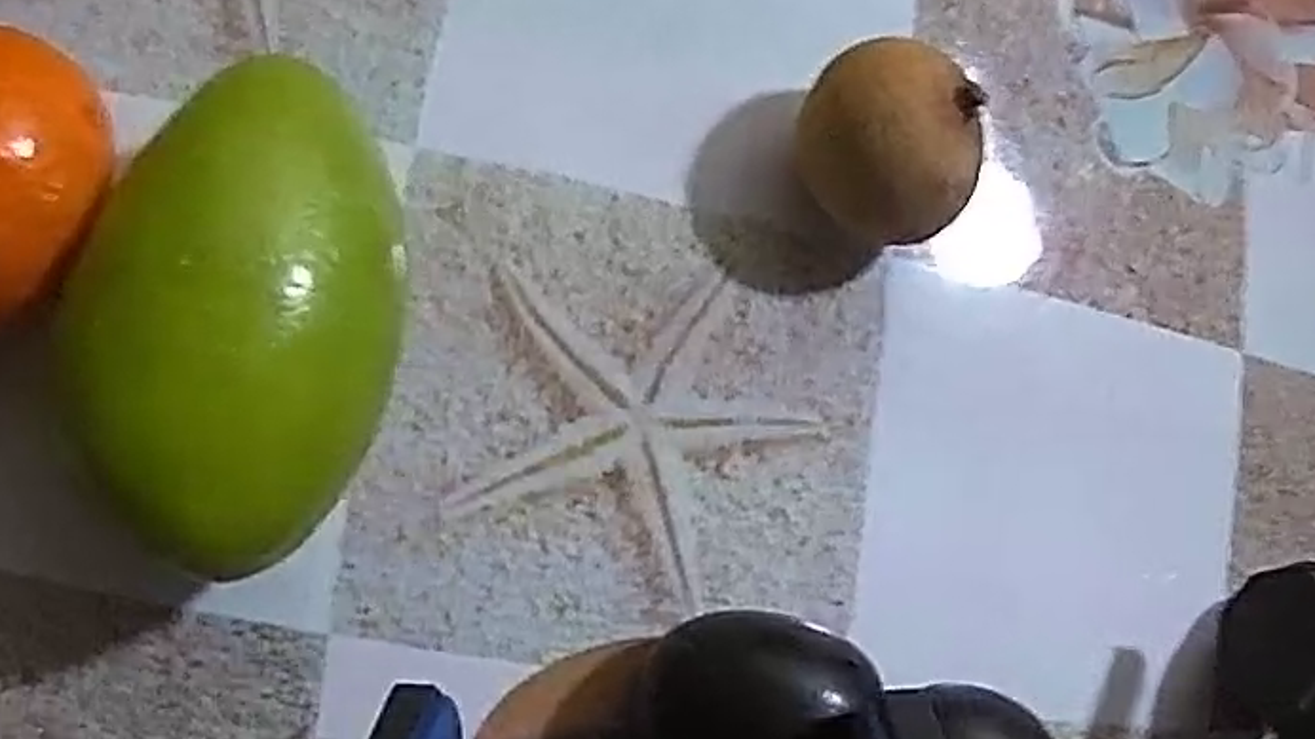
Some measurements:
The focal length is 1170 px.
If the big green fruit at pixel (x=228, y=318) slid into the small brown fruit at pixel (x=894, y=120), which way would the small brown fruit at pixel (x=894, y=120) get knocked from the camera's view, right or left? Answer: right
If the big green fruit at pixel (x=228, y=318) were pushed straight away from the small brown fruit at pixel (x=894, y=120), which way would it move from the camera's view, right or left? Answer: left
